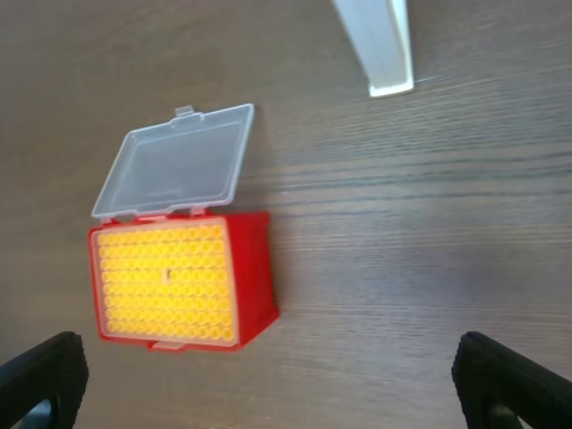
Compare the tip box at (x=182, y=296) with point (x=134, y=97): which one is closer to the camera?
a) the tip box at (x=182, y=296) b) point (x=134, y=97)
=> a)
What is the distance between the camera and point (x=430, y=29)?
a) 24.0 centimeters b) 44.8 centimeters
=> a)
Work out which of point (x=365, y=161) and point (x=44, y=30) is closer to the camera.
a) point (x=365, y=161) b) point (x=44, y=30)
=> a)
